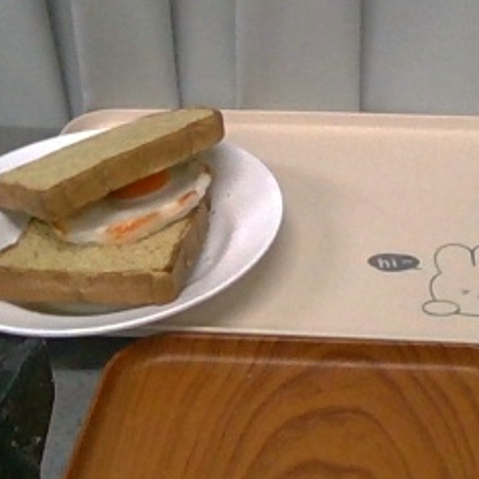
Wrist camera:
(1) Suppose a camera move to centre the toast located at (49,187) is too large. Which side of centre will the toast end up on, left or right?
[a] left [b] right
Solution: b
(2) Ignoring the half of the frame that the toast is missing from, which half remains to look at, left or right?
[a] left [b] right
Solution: a
